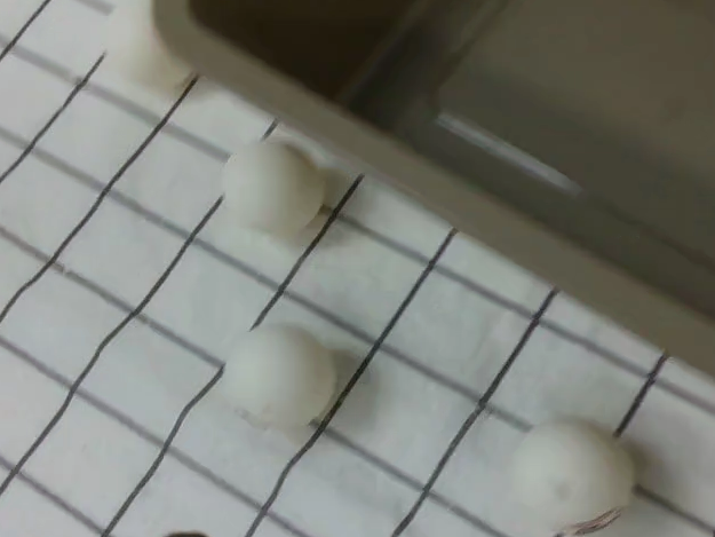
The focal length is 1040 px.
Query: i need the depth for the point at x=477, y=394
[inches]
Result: 16 in
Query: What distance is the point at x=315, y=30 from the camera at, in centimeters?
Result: 48 cm
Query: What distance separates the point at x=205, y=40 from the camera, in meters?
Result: 0.40 m
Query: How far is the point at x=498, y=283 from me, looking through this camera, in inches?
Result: 17 in
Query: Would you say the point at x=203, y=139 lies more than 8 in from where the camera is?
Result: Yep
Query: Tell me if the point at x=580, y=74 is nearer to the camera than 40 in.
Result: Yep
